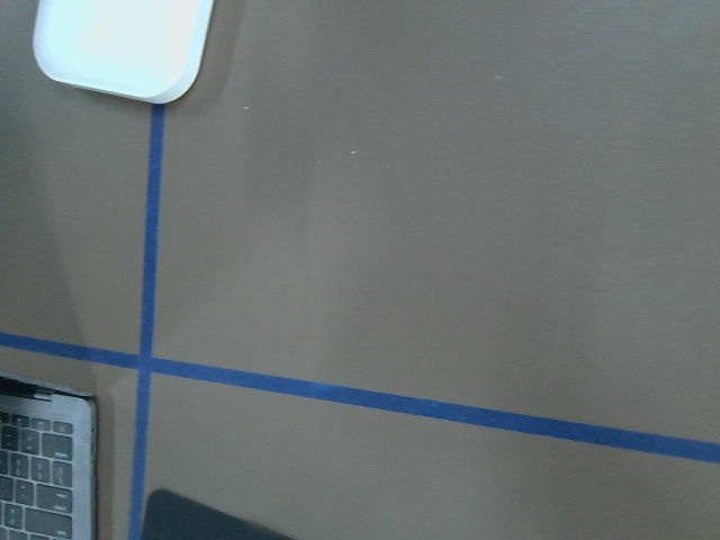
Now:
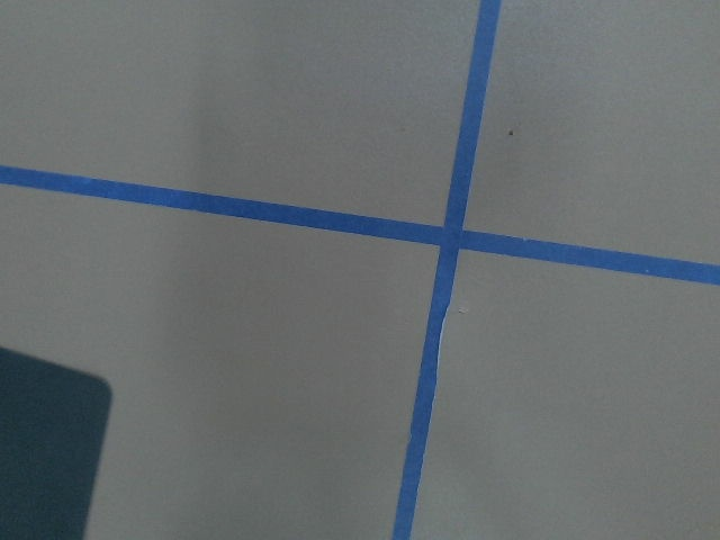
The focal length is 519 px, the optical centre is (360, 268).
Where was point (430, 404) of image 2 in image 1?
out of view
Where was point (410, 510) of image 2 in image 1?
out of view
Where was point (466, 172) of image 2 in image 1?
out of view
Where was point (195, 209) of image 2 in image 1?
[551, 435]
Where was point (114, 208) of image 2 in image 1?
[463, 431]
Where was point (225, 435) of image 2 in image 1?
out of view
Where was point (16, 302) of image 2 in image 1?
[361, 516]
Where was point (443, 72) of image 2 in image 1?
out of view
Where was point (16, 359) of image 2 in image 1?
out of view
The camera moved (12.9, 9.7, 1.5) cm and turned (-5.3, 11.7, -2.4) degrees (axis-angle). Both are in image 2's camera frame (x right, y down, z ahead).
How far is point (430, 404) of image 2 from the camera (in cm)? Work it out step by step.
In image 1: out of view, so can't triangulate
Depth by eye ≈ 28.6 cm
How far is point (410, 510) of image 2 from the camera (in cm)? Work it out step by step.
In image 1: out of view, so can't triangulate
Depth by eye ≈ 29.4 cm
